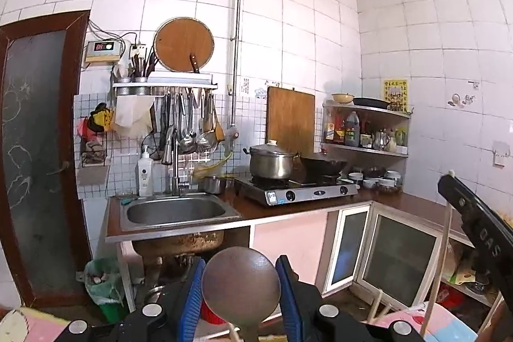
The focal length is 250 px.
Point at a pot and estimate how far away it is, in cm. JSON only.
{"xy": [272, 163], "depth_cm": 129.7}
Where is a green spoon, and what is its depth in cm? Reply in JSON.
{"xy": [240, 285], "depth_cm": 10.2}
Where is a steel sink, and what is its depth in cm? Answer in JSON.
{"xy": [174, 212], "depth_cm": 115.0}
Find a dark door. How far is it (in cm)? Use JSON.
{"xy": [33, 155], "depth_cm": 106.0}
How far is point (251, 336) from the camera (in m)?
0.10
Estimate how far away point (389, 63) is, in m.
1.68
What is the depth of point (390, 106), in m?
1.77
